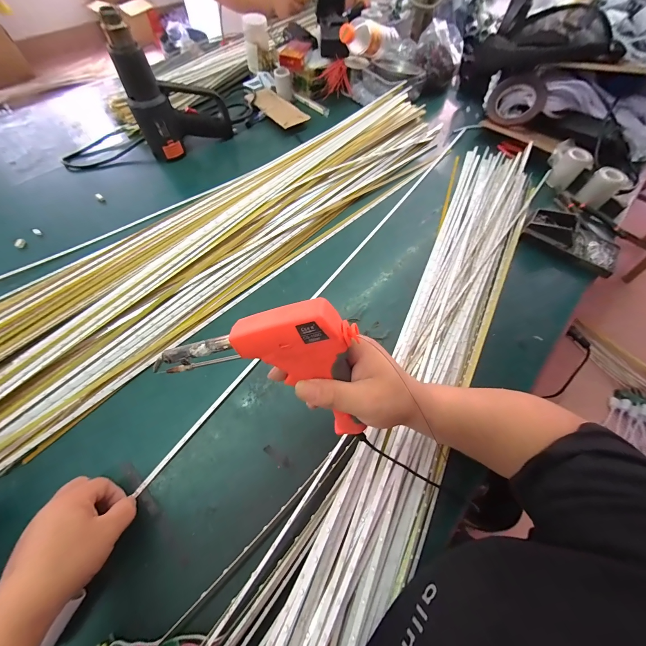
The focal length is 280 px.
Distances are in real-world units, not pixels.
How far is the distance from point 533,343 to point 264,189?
1.698 ft

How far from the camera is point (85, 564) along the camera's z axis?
0.238 meters

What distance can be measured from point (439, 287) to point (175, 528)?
0.482 metres

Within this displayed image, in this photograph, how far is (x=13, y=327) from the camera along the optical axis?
0.375m

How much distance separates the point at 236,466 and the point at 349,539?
14.9 centimetres

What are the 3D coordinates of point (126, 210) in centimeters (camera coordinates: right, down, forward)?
(-38.8, -22.1, 55.7)

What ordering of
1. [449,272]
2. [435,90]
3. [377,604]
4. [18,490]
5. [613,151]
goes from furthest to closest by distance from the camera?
[435,90] > [613,151] > [449,272] > [18,490] > [377,604]

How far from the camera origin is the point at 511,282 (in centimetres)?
48.6

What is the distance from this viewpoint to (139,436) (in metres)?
0.364

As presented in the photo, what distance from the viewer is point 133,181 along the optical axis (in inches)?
23.42

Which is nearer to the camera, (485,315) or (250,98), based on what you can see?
(485,315)

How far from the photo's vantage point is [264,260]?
19.03 inches

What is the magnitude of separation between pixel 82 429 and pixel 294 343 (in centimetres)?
33.6

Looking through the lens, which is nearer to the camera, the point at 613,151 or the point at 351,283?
the point at 351,283

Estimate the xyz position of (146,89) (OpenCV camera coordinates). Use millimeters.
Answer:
(-325, -428, 519)

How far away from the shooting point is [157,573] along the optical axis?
0.968ft

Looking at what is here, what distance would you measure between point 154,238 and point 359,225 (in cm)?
35.7

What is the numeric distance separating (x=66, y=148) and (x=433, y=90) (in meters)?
0.964

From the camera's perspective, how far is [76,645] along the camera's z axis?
28.0cm

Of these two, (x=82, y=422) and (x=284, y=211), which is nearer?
(x=82, y=422)

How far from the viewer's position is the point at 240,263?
0.472 metres

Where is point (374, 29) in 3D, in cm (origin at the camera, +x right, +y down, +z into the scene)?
(12.4, -70.6, 67.9)

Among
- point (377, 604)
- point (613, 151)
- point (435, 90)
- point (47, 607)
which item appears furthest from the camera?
point (435, 90)
